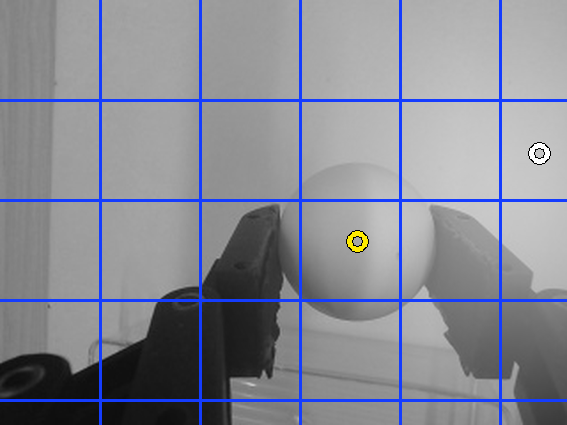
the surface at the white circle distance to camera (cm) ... 24.5
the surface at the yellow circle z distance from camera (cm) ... 7.5
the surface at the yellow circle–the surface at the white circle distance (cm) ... 23.7
